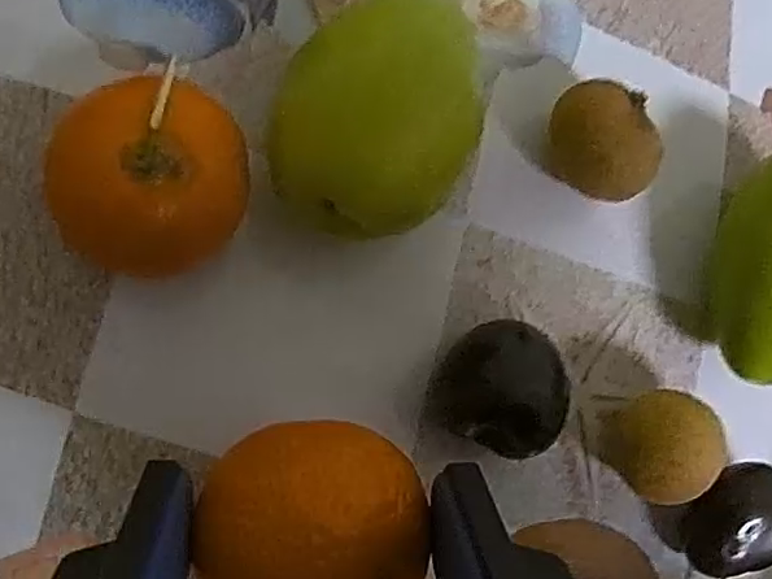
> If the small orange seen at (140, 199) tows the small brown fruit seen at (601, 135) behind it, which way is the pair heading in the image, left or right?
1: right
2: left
2
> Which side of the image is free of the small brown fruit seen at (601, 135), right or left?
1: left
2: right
1
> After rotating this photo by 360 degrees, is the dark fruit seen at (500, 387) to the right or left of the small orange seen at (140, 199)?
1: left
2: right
2
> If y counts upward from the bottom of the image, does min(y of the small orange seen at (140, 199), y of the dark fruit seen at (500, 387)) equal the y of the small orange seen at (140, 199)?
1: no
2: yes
1
